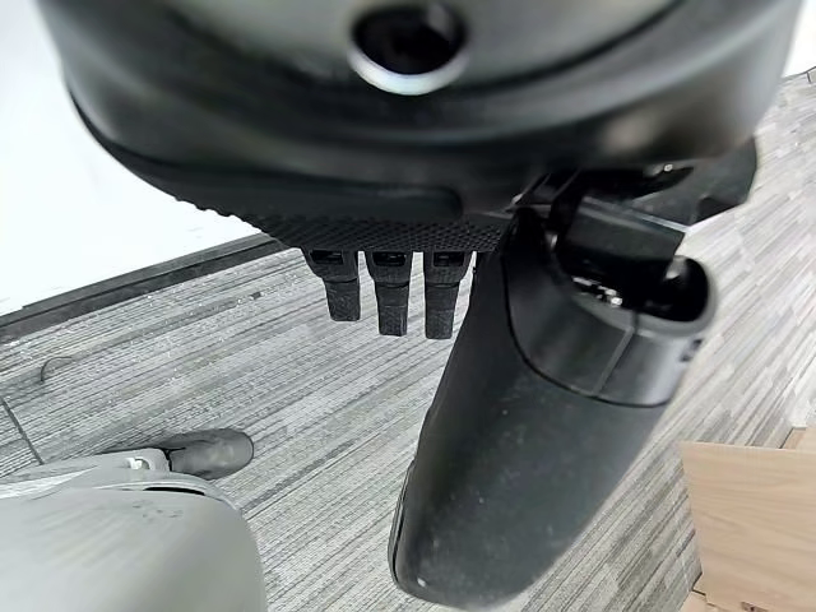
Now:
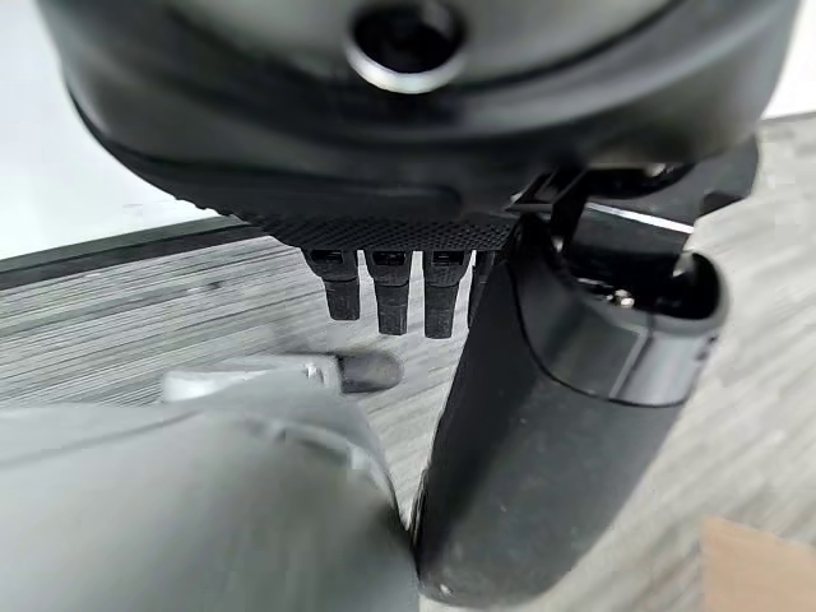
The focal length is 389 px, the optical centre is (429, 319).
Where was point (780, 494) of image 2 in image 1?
[738, 419]
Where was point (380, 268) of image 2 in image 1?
on the gripper
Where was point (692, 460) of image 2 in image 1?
hidden
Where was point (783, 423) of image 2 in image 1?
[733, 360]
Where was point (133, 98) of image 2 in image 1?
on the gripper
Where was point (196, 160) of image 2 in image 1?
on the gripper
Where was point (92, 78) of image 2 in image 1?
on the gripper
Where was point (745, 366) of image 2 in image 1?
hidden
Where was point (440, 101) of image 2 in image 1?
on the gripper
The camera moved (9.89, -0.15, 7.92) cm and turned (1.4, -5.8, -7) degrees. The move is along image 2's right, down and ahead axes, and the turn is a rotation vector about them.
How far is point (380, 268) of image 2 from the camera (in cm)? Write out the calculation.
Same point in image 1: it moves with the camera, so can't triangulate
Depth ~ 13.4 cm
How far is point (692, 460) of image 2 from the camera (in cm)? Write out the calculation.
Same point in image 1: hidden, so can't triangulate
Depth ~ 88.0 cm
